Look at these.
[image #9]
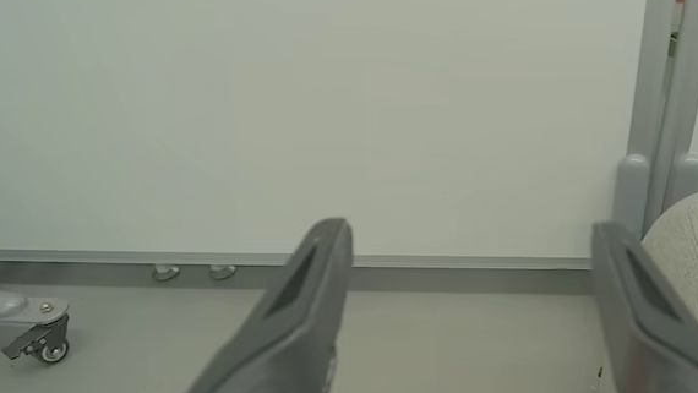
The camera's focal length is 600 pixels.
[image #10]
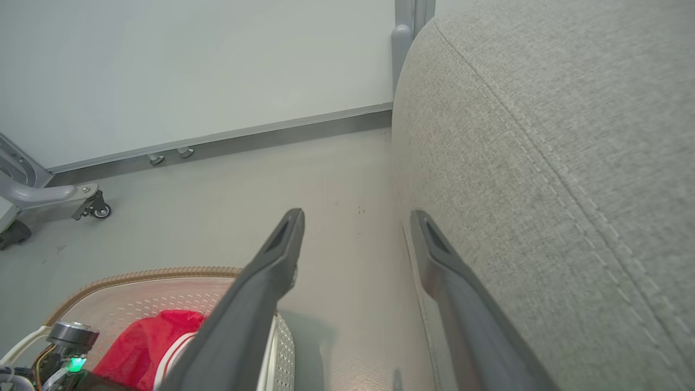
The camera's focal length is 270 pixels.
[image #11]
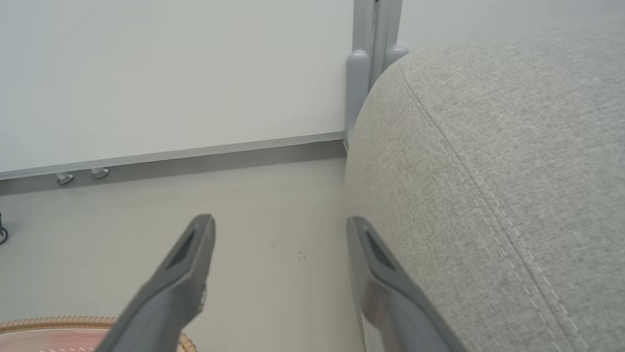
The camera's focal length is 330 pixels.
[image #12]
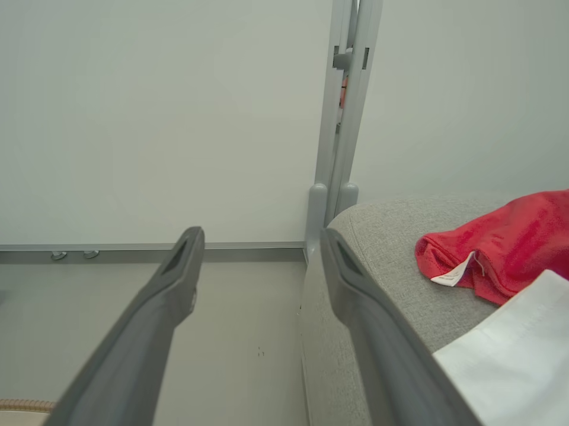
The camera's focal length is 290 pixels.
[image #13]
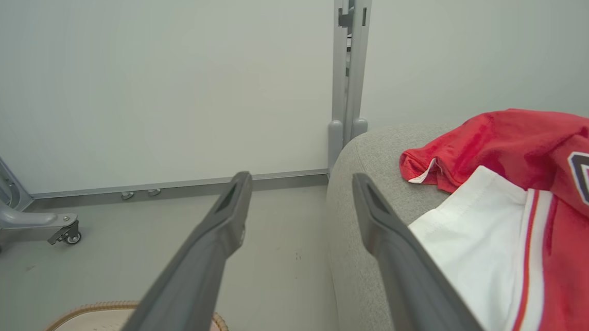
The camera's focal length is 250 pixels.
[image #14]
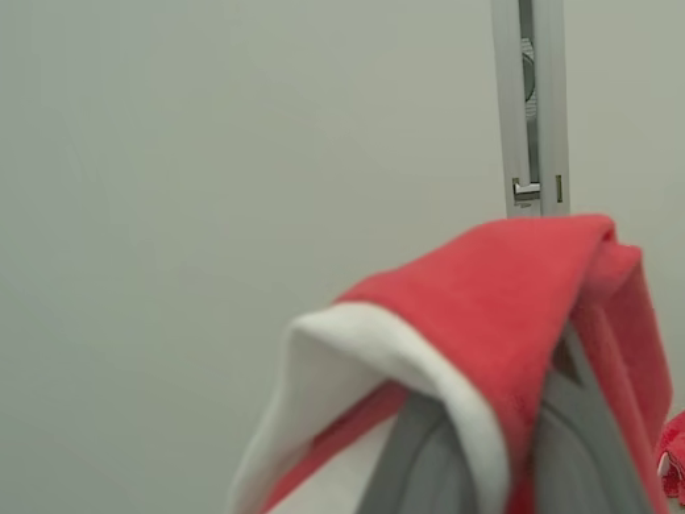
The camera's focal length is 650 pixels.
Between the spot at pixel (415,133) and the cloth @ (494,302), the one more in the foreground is the cloth @ (494,302).
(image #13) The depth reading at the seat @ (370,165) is thirty-four centimetres.
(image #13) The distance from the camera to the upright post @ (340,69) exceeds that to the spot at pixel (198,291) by fifty-four centimetres.
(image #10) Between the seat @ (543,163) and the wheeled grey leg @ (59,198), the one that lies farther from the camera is the wheeled grey leg.
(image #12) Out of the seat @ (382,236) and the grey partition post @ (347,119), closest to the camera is the seat.
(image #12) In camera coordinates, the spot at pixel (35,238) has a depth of sixty-four centimetres.
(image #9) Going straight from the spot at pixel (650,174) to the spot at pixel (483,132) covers twenty-two centimetres.
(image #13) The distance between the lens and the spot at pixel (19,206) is seventy-two centimetres.
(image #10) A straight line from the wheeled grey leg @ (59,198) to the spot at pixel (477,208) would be eighty-five centimetres long.
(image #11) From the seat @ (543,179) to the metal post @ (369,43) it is forty-seven centimetres.
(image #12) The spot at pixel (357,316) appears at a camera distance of eight centimetres.
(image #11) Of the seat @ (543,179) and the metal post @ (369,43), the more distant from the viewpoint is the metal post.
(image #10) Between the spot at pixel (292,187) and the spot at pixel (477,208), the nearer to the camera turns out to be the spot at pixel (477,208).
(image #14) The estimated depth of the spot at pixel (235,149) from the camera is seventy-eight centimetres.
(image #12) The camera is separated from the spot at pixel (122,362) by six centimetres.
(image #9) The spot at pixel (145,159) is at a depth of eighty-four centimetres.
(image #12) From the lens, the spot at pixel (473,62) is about fifty-five centimetres away.
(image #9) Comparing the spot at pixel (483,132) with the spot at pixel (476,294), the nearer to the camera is the spot at pixel (483,132).
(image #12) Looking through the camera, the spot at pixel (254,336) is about fifty-seven centimetres away.
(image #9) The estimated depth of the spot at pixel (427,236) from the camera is eighty-one centimetres.
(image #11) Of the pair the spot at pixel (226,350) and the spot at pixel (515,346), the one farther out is the spot at pixel (226,350).
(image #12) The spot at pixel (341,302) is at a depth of nine centimetres.
